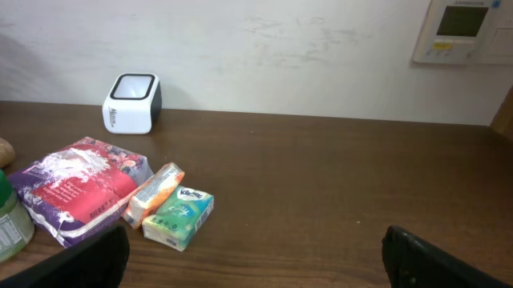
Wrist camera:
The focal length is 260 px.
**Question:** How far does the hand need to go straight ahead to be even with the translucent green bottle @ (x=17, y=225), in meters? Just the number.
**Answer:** 0.133

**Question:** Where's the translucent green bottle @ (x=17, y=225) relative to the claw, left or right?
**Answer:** left

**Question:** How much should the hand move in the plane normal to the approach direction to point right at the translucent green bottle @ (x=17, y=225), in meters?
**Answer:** left by 0.245 / down by 0.116

